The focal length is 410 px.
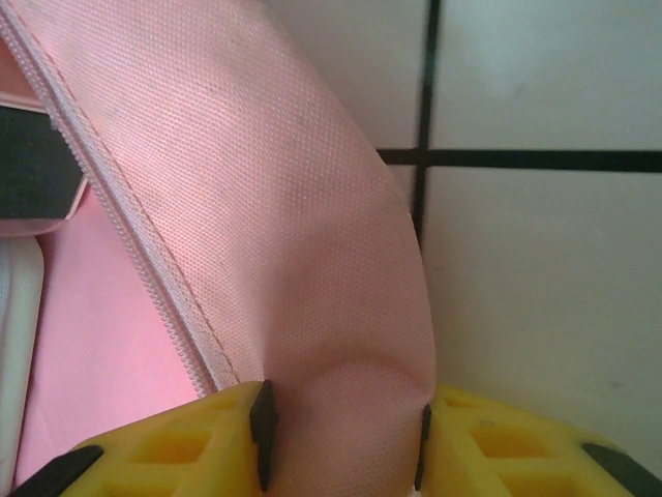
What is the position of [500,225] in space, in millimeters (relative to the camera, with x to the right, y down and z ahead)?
(36, -6, 88)

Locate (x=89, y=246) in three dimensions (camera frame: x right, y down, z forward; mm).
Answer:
(-107, -3, 180)

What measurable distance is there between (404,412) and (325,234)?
0.133 feet

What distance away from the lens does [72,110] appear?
0.114m

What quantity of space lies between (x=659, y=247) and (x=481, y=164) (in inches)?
1.40

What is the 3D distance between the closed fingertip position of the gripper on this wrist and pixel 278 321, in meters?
0.023

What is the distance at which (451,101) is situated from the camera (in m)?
0.091

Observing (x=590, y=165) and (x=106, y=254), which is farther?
(x=106, y=254)

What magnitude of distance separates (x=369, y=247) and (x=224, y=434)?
1.81 inches

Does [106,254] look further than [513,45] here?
Yes

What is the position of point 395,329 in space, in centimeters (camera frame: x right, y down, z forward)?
(1.4, 1.6, 8.7)

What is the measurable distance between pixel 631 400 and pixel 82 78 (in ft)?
0.500

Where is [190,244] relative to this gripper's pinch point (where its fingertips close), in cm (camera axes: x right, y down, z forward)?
(-4.0, -3.7, 1.7)

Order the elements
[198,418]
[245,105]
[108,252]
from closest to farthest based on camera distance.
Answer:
[198,418] → [245,105] → [108,252]

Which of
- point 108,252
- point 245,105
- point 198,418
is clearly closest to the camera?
point 198,418

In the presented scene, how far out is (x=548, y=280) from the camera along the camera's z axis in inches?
3.27

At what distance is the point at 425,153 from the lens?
0.313ft

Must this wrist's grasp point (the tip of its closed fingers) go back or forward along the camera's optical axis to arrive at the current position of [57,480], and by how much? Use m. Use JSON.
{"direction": "back", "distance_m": 0.037}

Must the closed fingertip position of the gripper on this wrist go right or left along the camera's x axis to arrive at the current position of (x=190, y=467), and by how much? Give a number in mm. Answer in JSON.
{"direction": "left", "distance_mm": 22}

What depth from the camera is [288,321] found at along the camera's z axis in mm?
95

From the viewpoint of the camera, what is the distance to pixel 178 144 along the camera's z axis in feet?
0.342

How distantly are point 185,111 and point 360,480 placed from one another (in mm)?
92

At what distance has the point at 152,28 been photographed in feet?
0.322

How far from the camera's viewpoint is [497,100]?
8.5 centimetres

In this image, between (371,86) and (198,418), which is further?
(371,86)

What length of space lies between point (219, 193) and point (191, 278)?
0.025 metres

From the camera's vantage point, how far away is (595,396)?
8.0 cm
